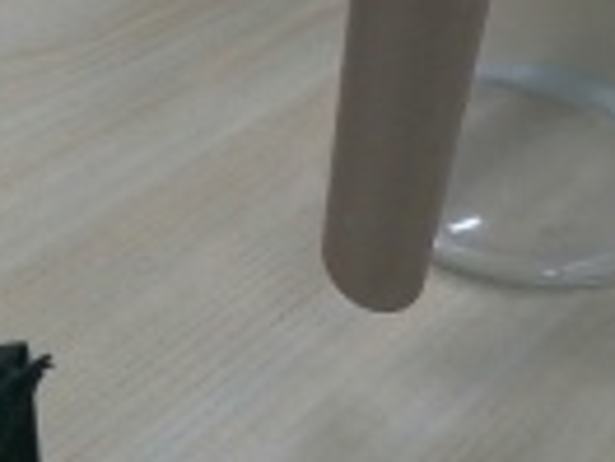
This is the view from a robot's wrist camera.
- distance from camera to the surface at (x=184, y=282) (millimetres): 188
- farther from lens, the surface at (x=337, y=338) or the surface at (x=435, y=2): surface at (x=337, y=338)
- direct distance the surface at (x=76, y=11)–the surface at (x=435, y=2) (millimetres): 149
- less depth (the surface at (x=76, y=11) vs the surface at (x=53, y=399)): surface at (x=53, y=399)
- the surface at (x=556, y=161) observed depth (millimetres): 171
- sensor-to-surface at (x=174, y=431) distance (millimetres): 164
